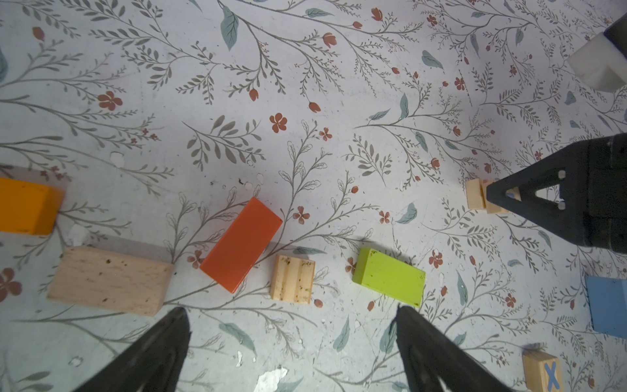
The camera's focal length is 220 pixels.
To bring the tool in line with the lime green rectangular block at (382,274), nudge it right.
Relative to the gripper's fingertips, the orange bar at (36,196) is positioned 0.155 meters to the left, 0.026 meters up and 0.058 meters forward.
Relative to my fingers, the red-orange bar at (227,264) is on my left.
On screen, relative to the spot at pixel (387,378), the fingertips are higher.
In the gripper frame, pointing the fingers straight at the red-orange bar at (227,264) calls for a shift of 0.047 meters to the left and 0.024 meters down.
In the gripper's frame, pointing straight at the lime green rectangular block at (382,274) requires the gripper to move down.
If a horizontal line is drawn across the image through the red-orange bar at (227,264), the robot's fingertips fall below it.
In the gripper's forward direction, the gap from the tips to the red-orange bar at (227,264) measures 0.058 meters.
